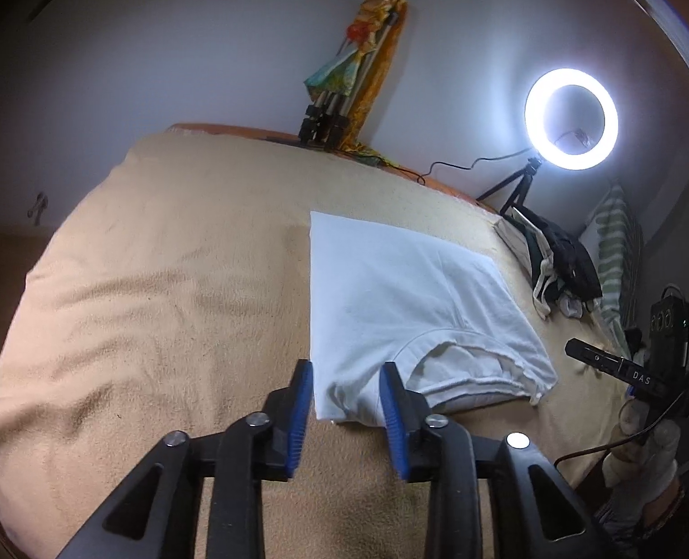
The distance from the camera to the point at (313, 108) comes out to 0.405m.
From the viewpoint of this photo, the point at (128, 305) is 0.149m away.
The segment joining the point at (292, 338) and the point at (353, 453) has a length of 0.088m.
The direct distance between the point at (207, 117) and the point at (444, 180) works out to 0.527m.
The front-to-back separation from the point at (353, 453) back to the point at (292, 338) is 0.041m.
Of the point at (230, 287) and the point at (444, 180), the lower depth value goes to the point at (230, 287).
